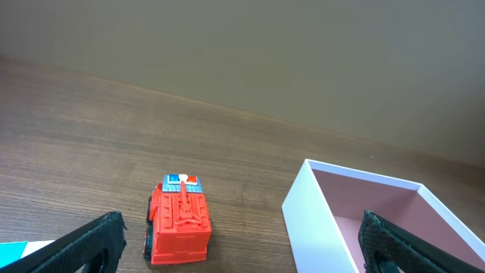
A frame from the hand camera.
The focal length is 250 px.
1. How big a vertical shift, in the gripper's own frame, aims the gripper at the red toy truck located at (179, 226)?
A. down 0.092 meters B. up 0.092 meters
A
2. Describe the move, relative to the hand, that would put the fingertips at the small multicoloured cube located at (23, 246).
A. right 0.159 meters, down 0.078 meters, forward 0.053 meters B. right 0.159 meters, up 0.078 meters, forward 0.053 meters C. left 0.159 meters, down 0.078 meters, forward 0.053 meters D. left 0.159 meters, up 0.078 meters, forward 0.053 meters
C
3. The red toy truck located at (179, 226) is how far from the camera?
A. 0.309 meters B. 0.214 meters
B
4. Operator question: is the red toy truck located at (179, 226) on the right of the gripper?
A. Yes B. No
B
